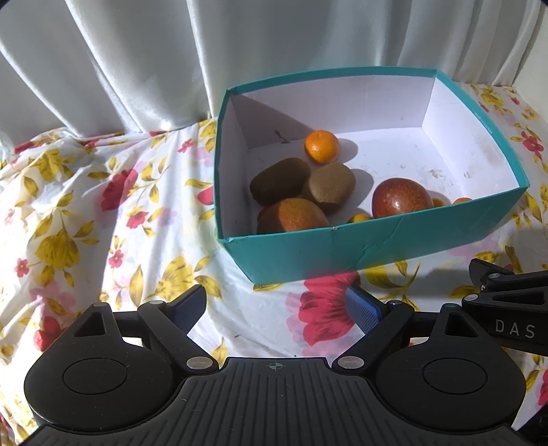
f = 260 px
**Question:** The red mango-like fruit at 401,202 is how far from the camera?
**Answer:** 215 millimeters

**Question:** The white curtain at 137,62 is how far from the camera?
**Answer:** 281 millimeters

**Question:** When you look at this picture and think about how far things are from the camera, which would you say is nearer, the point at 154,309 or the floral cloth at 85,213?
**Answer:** the point at 154,309

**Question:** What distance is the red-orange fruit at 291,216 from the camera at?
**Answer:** 215 millimeters

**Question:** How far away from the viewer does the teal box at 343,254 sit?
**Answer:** 204 millimeters

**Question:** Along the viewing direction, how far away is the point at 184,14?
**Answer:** 243 millimeters

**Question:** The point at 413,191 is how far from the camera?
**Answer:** 213 millimeters

